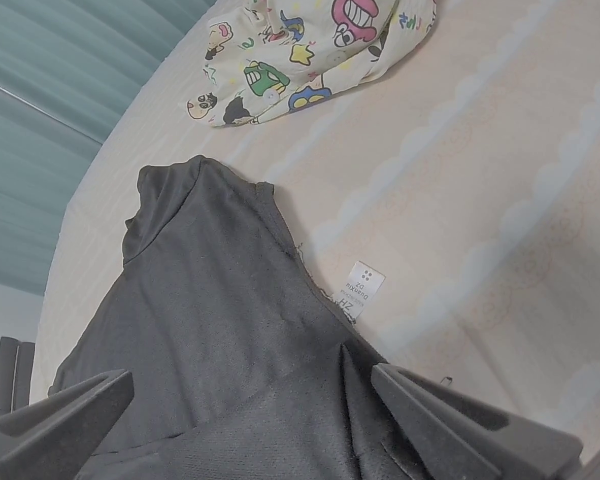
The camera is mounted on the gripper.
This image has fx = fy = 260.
Find the distance between the surface at (x=474, y=126) and the camera. Tell me briefly.
Answer:
Roughly 14.3 cm from the viewpoint.
Find the distance between the surface at (x=110, y=313) and the camera. Tell me briefly.
Answer:
Roughly 28.9 cm from the viewpoint.
Find the distance between the surface at (x=302, y=25) and the camera. Tell me briefly.
Answer:
Roughly 18.3 cm from the viewpoint.
